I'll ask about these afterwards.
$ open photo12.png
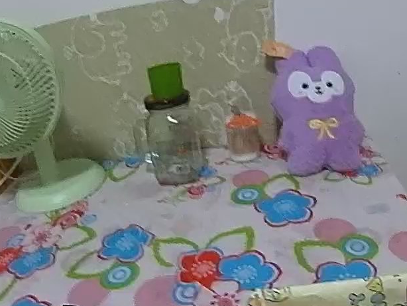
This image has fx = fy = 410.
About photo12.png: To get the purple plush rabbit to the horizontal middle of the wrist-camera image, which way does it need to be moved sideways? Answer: left
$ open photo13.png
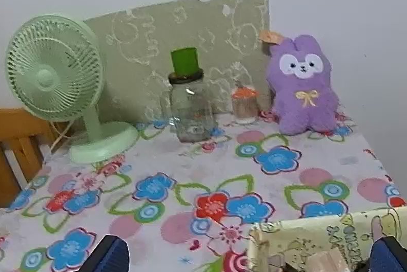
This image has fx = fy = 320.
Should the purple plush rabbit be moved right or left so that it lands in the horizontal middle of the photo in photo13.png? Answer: left
